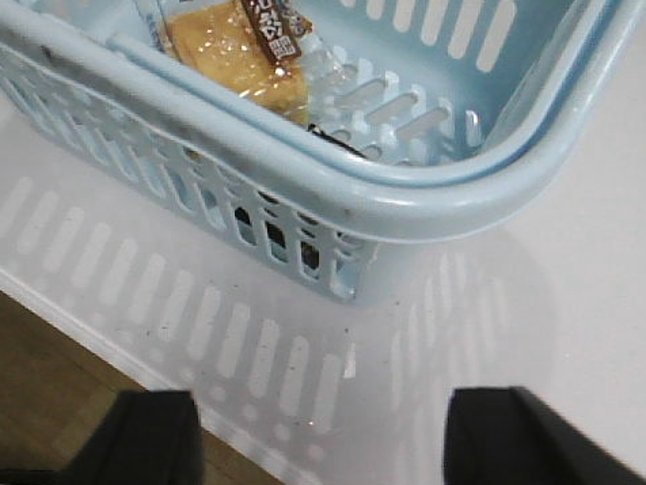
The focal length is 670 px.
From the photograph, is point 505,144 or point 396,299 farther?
point 396,299

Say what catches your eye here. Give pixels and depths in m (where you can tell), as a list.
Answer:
- tissue (329, 135)
- basket (421, 193): 0.189 m
- bread (238, 37): 0.378 m

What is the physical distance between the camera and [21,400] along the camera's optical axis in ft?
3.751

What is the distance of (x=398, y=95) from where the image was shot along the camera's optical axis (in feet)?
1.407

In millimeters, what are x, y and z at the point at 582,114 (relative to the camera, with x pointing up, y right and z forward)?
(39, 79, 207)

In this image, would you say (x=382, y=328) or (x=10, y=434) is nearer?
(x=382, y=328)

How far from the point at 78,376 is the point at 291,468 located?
3.052 ft

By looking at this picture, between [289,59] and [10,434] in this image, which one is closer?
[289,59]

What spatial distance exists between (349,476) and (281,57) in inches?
8.97

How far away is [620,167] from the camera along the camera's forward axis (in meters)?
0.421

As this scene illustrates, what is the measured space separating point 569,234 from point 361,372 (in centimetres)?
15.0

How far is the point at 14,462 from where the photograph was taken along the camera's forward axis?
110.1 centimetres

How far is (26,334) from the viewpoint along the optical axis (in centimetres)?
119.2

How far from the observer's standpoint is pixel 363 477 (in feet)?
1.114

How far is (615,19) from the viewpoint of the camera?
0.223 m

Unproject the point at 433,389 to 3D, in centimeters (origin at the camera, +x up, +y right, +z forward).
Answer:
(-7.9, 5.9, 36.0)

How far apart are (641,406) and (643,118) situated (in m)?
0.186

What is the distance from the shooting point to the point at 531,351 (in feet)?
1.214
